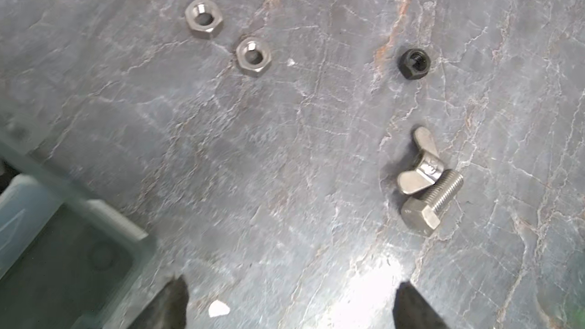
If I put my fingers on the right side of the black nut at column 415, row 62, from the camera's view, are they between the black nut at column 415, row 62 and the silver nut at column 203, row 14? no
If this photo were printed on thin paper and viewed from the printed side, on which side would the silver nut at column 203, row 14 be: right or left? left
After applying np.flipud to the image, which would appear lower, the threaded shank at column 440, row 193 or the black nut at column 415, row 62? the black nut
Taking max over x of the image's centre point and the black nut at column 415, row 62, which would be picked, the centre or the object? the object
